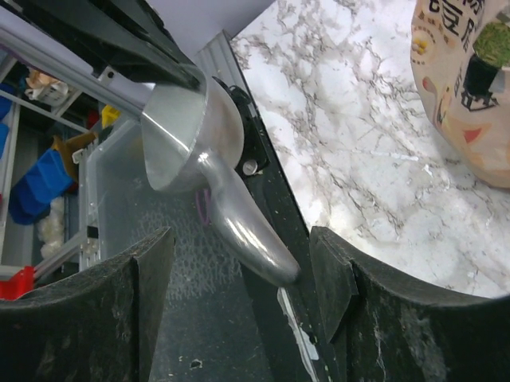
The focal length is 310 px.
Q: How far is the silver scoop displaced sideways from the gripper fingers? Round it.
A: left 2 cm
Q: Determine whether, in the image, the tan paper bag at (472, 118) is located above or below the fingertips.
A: above
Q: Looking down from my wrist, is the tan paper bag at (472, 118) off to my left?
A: no
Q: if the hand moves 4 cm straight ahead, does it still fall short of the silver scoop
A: yes
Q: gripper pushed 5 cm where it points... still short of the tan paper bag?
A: yes
